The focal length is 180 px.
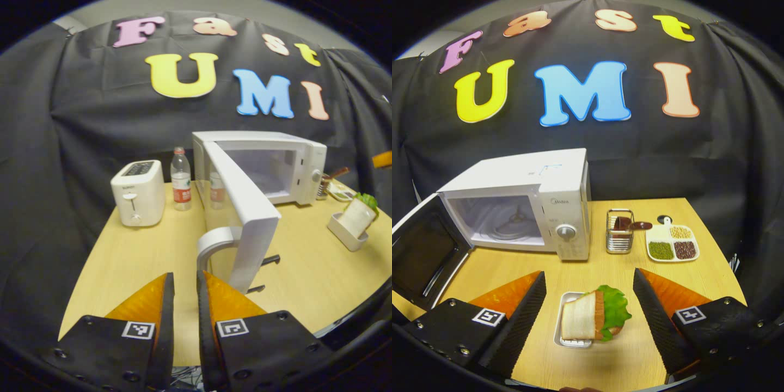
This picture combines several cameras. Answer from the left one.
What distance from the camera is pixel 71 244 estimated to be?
2.264 feet

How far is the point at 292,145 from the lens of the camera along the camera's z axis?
0.496 metres

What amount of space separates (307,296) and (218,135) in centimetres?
58.8

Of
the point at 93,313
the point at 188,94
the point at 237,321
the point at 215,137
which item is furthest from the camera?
the point at 188,94

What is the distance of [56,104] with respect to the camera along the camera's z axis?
547 millimetres

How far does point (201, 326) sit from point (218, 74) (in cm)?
98.0

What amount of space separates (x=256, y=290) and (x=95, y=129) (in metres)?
0.910

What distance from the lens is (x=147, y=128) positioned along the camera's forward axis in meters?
0.717

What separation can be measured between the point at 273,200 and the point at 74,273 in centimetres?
100.6

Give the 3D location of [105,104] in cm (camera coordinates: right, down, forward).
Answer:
(-40.6, -48.9, 62.3)

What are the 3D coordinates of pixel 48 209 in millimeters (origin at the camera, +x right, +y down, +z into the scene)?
(-651, 64, 565)

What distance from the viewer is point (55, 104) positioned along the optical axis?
543 mm

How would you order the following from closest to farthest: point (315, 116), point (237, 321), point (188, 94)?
1. point (237, 321)
2. point (188, 94)
3. point (315, 116)

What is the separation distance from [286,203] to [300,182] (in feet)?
0.364

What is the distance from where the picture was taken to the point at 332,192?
67.0 centimetres

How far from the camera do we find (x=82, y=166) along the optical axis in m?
0.744

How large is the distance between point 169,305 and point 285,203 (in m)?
0.669

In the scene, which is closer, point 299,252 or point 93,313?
point 93,313

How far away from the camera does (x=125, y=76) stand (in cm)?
58.7

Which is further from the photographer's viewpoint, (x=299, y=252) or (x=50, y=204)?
(x=50, y=204)

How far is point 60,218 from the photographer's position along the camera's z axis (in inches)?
25.36

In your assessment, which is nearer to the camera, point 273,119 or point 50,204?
point 50,204

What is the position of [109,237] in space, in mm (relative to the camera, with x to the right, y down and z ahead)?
(-260, 144, 468)
